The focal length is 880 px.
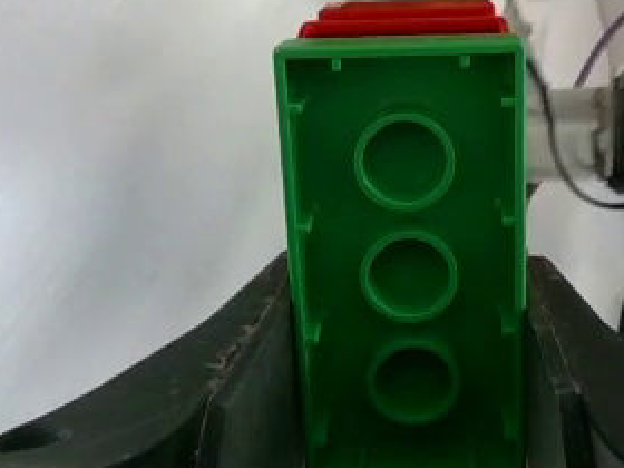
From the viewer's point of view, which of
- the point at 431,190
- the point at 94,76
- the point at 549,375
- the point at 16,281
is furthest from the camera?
the point at 94,76

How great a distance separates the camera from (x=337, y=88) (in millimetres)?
119

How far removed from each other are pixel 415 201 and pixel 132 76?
8.99 inches

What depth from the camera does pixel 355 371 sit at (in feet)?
0.426

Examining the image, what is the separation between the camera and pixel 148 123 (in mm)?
333

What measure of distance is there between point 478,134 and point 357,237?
23mm

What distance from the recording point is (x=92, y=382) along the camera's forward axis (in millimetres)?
316

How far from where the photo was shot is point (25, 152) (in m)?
0.289

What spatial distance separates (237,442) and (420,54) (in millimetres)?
55

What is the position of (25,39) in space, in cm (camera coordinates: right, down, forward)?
(-8.8, -6.2, 28.7)

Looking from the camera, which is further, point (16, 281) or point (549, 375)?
point (16, 281)

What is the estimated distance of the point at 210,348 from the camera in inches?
4.10

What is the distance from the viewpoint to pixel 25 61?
0.287 metres

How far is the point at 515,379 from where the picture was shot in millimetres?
124

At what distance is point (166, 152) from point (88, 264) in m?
0.054

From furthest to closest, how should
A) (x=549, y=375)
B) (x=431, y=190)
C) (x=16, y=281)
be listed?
(x=16, y=281) → (x=431, y=190) → (x=549, y=375)

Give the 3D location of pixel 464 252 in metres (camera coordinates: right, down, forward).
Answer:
(0.022, 0.003, 0.122)

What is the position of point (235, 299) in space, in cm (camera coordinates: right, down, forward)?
(-1.0, 0.9, 12.4)

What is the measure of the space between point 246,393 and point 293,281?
0.030m

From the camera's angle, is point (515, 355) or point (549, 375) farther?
point (515, 355)

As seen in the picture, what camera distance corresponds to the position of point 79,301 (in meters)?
0.310

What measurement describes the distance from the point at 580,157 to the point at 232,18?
11.19 inches
